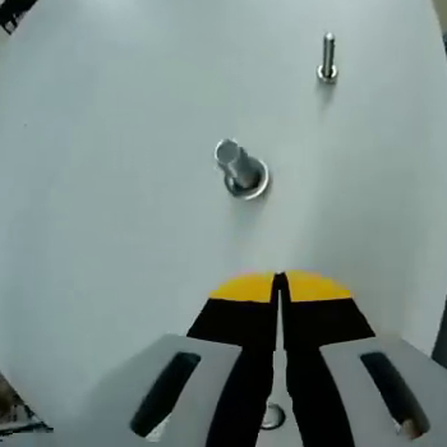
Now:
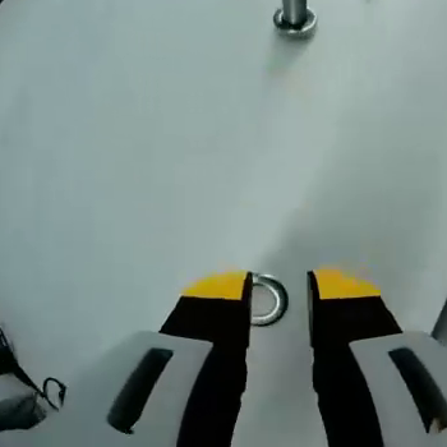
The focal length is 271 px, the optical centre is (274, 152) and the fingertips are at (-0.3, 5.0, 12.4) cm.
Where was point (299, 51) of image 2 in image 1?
[258, 209]
